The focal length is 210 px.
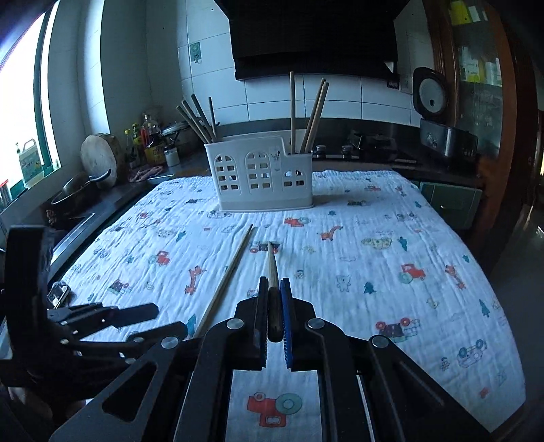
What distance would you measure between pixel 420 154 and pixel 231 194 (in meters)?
0.967

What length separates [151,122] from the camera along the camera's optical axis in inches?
33.35

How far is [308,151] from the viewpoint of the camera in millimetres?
339

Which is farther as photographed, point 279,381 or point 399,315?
point 399,315

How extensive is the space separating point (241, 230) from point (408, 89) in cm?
127.8

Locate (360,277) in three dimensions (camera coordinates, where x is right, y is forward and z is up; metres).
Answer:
(0.111, 0.241, -0.058)

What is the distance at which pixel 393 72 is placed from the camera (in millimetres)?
743

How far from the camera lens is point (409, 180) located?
0.652 metres

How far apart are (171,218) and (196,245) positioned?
14.5 cm

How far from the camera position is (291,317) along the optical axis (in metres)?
0.088

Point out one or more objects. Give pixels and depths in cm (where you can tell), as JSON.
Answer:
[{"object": "rice cooker", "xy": [439, 126]}, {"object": "wooden chopstick", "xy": [271, 265]}, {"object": "white cloth", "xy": [374, 258], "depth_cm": 26.5}, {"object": "pan", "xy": [78, 190]}, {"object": "round board", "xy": [100, 155], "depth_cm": 69.1}]

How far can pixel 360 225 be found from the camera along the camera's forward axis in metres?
0.333

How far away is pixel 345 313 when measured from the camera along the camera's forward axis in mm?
203

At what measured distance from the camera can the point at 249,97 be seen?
1018 mm

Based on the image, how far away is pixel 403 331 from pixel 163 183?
29.68 inches

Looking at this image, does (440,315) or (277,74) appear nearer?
(440,315)

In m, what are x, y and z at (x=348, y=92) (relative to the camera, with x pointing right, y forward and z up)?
(0.431, 0.921, 0.776)
